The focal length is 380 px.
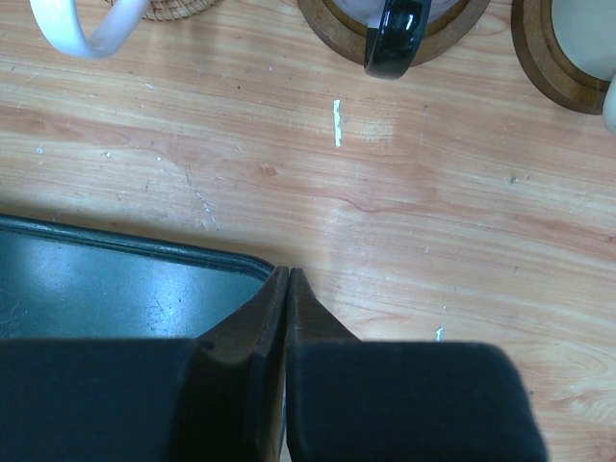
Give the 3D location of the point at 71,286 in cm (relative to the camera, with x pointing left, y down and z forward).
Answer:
(14.0, 3.5, 22.3)

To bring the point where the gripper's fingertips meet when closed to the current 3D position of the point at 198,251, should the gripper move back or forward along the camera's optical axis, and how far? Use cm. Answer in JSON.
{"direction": "forward", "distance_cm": 4.8}

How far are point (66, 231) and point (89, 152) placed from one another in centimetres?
4.9

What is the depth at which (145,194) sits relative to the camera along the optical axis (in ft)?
0.713

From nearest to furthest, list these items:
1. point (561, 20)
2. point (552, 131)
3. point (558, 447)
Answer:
point (561, 20), point (552, 131), point (558, 447)

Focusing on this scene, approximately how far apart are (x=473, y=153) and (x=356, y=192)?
71 mm

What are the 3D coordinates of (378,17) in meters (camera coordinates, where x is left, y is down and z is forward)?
(-0.034, -0.098, 0.173)

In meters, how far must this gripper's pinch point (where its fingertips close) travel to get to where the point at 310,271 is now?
0.075

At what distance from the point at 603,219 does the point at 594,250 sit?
1.9 cm

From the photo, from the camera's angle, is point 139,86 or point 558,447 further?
point 558,447

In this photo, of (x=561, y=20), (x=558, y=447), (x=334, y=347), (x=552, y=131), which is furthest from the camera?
(x=558, y=447)

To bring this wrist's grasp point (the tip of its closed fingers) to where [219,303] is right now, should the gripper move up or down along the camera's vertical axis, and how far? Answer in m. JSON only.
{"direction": "down", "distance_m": 0.025}

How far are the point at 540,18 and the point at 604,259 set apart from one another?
0.472ft

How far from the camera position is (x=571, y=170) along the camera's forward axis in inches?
8.52

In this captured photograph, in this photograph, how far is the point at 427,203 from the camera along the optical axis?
0.219 metres

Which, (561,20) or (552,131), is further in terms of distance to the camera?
(552,131)

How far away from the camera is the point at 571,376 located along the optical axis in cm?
23.2

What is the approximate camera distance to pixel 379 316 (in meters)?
0.227

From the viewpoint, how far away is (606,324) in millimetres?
228

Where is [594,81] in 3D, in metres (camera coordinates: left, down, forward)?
(-0.156, -0.080, 0.200)

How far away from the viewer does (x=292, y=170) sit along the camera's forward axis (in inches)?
8.50

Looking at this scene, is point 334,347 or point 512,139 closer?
point 334,347

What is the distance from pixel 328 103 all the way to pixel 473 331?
162mm

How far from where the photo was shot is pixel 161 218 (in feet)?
0.719

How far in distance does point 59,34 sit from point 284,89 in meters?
0.110

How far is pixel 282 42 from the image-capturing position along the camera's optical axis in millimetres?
207

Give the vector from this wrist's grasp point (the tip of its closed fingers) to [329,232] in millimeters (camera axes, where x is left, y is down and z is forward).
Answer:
(-21, -17, 72)
